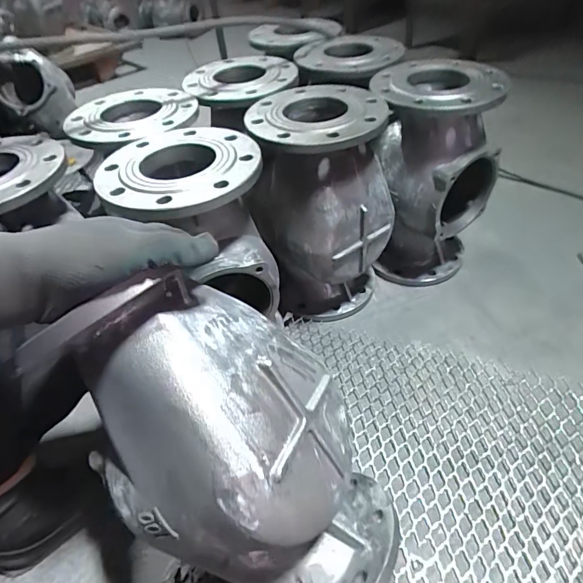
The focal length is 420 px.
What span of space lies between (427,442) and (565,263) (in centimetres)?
49.9

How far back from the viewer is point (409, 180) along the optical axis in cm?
71.8

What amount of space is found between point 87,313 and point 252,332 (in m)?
0.145

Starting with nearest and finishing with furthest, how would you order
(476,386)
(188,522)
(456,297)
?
1. (188,522)
2. (476,386)
3. (456,297)

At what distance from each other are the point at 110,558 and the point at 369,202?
2.066 feet

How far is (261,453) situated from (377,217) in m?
0.480

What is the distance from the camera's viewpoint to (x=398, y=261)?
0.889 m

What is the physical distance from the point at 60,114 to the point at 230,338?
1.230 m

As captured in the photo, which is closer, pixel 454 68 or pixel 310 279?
pixel 454 68

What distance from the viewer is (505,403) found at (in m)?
0.650

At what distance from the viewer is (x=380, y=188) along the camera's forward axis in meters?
0.675

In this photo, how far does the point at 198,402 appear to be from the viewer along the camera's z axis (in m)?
0.326

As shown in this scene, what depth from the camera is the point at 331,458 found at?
389mm

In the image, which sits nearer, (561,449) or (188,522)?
(188,522)

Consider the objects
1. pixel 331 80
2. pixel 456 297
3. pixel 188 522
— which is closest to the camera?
pixel 188 522

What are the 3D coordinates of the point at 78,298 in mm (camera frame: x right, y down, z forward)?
(-153, 5, 299)

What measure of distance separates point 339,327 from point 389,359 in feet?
0.371

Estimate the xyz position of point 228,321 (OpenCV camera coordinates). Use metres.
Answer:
(-0.058, 0.027, 0.382)

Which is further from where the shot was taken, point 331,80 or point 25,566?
point 331,80

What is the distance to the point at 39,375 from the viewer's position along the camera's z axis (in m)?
0.473

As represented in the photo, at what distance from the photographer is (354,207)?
65.0cm

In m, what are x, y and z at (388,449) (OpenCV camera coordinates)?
(0.146, 0.238, 0.629)

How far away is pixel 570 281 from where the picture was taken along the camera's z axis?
818 millimetres
